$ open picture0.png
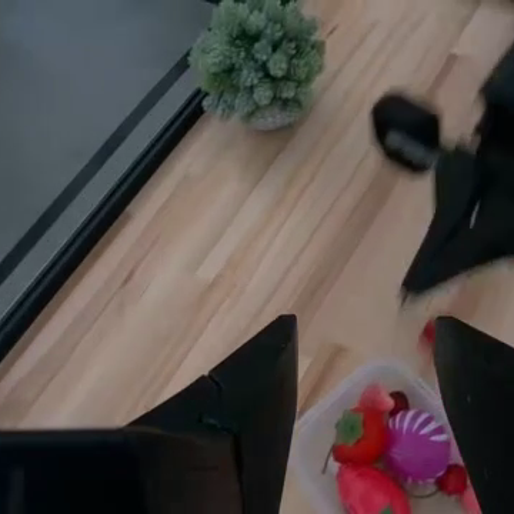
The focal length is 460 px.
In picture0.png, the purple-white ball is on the right.
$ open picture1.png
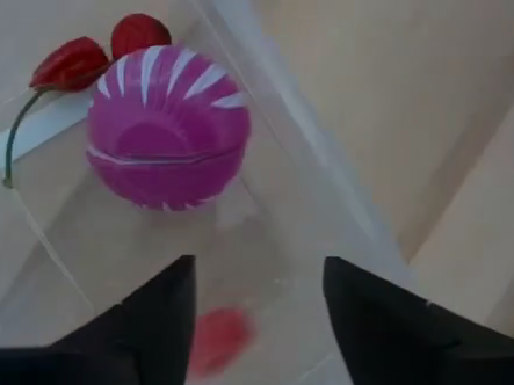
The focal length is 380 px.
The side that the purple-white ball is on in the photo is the left.
